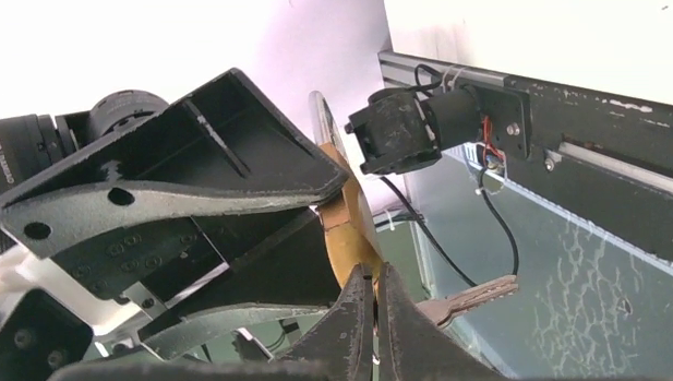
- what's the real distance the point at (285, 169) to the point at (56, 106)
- ~68.5 cm
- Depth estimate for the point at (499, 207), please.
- ~57.2 cm
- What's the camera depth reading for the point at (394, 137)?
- ~49.0 cm
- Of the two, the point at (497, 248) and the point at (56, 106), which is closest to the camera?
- the point at (497, 248)
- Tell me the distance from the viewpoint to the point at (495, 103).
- ~49.4 cm
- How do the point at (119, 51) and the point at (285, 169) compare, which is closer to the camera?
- the point at (285, 169)
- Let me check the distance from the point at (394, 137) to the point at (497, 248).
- ~23.9 cm
